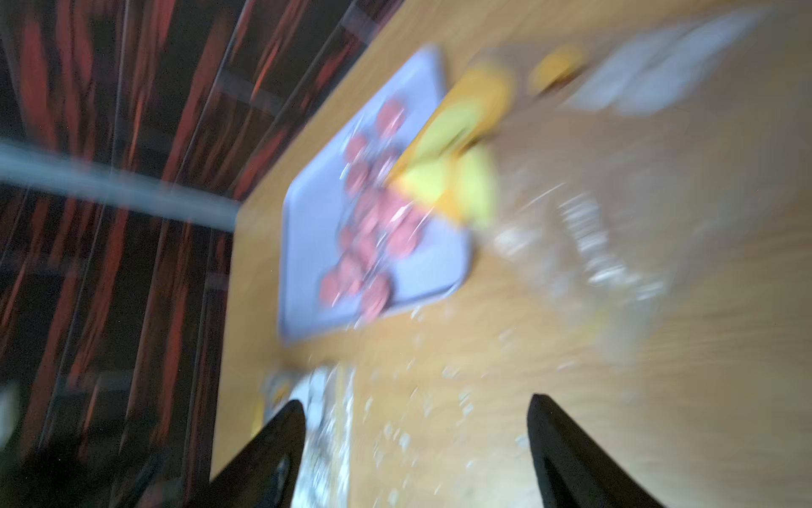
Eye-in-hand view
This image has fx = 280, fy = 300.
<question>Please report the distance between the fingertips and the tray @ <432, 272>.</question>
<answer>184 mm</answer>
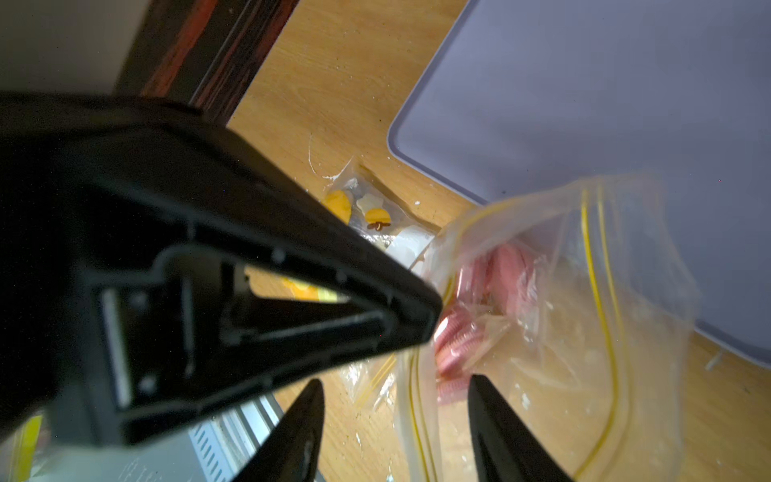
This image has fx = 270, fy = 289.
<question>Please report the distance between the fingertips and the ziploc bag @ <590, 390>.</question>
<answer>198 mm</answer>
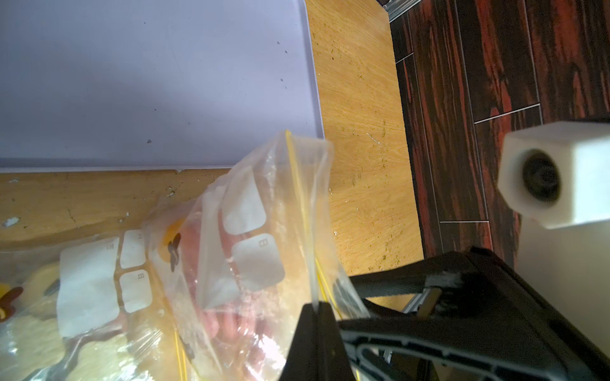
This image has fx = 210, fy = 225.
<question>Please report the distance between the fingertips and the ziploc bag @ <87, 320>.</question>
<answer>152 mm</answer>
